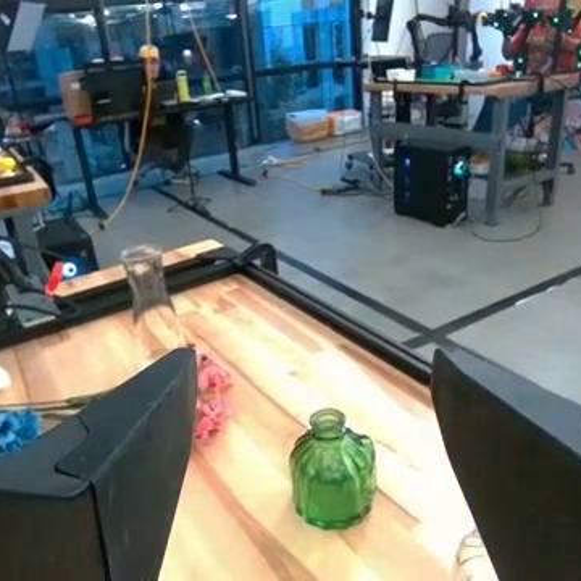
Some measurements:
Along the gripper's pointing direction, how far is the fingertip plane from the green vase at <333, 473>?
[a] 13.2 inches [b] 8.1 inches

b

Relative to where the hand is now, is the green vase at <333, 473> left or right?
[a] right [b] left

a

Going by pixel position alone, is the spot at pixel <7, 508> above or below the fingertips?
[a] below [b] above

a

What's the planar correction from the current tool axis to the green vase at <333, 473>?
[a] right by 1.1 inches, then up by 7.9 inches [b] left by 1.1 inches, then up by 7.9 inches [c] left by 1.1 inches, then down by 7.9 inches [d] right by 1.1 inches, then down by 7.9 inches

d

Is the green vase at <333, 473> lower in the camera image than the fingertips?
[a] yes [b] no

a

